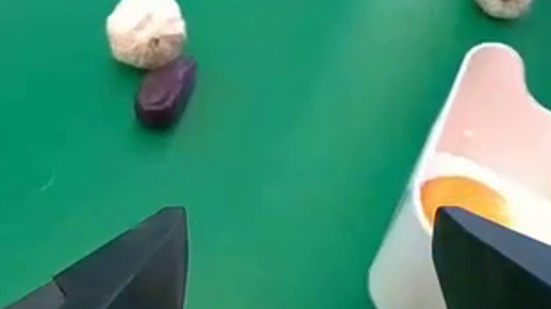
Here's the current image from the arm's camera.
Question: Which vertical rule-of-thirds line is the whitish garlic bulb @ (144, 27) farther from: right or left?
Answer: right

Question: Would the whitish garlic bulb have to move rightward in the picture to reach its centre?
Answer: yes

